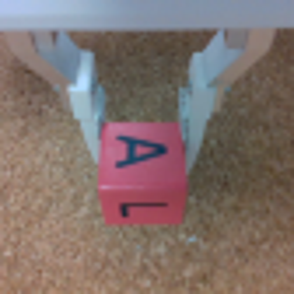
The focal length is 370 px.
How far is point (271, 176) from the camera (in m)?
0.207
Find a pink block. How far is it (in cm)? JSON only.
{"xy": [141, 180], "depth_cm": 15.6}
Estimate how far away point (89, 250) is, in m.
0.201
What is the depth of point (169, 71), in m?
0.243
